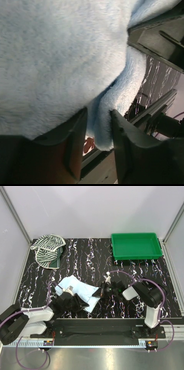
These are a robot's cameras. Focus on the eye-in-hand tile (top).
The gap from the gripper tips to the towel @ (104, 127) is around 1.7 centimeters.
